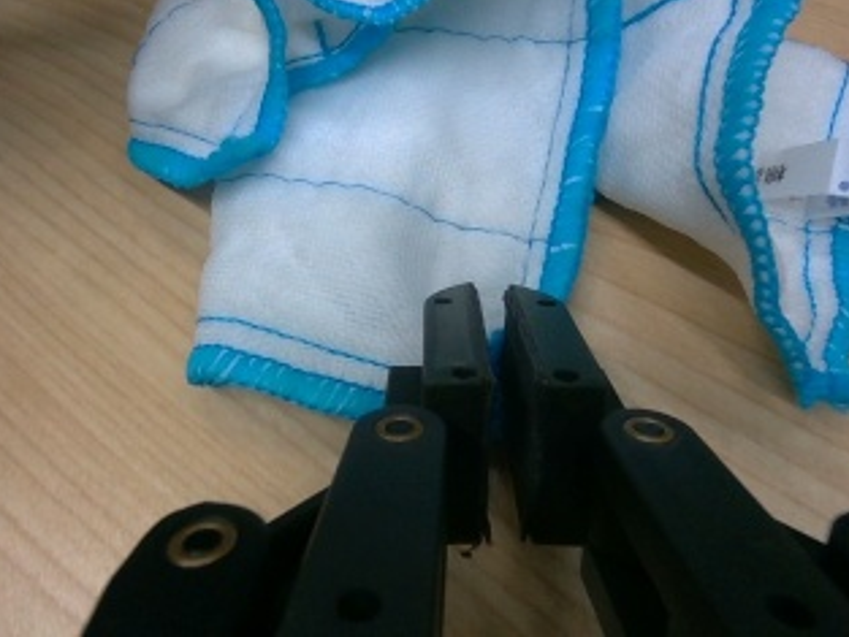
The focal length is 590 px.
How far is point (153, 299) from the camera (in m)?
0.129
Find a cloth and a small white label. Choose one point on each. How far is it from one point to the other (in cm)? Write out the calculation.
Cloth: pixel (733, 96), depth ≈ 8.2 cm
Small white label: pixel (831, 177), depth ≈ 9.0 cm
Difference across the image ≈ 2.1 cm
Depth difference = 9.0 − 8.2 = 0.8 cm
Total distance = √(difference across the image² + depth difference²) = √(2.1² + 0.8²) = 2.2 cm
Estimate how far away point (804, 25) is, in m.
0.168
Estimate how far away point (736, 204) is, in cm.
8.4
